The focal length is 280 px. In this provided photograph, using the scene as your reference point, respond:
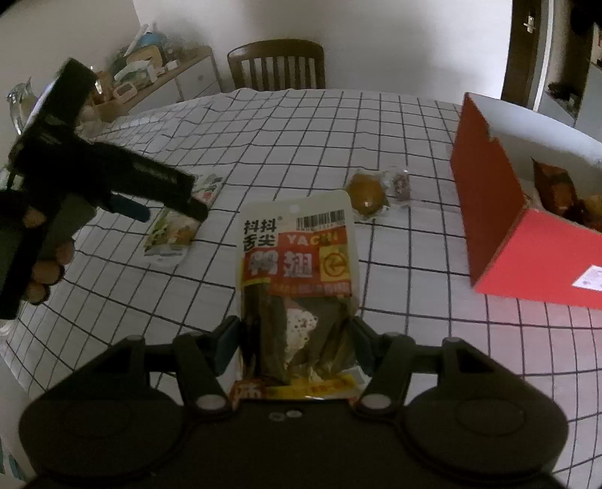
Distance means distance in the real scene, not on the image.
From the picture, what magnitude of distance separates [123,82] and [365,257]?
1000 millimetres

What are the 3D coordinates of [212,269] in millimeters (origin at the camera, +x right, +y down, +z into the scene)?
(-82, 13, 270)

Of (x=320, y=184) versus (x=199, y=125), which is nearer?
(x=320, y=184)

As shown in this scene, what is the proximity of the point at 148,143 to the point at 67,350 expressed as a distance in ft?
1.405

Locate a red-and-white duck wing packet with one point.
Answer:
(297,285)

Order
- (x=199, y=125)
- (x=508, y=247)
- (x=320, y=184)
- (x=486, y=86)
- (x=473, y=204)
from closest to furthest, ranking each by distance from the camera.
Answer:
(x=508, y=247), (x=473, y=204), (x=320, y=184), (x=199, y=125), (x=486, y=86)

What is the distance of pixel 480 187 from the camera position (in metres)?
0.215

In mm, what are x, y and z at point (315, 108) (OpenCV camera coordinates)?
(38, -268, 457)

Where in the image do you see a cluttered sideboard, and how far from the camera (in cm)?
(161, 79), 79.2 cm

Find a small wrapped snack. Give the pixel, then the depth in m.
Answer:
(400, 184), 0.292 m

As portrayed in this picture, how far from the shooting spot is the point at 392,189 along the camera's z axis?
0.294 meters

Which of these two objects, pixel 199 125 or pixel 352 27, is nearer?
pixel 199 125

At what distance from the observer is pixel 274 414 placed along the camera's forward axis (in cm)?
5.3

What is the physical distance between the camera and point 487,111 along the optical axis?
0.246 meters

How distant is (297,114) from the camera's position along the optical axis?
0.449 metres

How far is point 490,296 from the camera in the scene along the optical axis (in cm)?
21.0

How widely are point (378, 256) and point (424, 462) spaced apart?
228mm

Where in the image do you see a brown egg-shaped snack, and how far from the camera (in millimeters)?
(367, 193), 271 millimeters

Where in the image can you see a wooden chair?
(276, 65)

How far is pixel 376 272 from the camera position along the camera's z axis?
24.4 cm

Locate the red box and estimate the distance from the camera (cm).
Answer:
(527,240), 14.8 cm

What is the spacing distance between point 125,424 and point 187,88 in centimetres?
116.5

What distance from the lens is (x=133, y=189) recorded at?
0.172 meters
